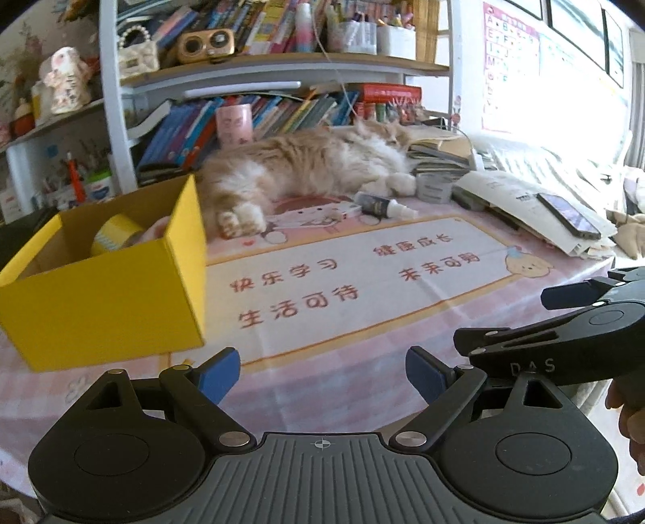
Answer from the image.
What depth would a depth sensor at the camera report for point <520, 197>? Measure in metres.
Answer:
approximately 0.475 metres
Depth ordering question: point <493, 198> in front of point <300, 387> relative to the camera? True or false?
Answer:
false
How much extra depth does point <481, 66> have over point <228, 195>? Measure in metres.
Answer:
approximately 0.479 metres
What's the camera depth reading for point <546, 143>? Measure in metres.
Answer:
approximately 1.264 metres
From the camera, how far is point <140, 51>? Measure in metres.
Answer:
approximately 0.446 metres
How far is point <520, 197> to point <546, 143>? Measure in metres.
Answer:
approximately 1.359 metres
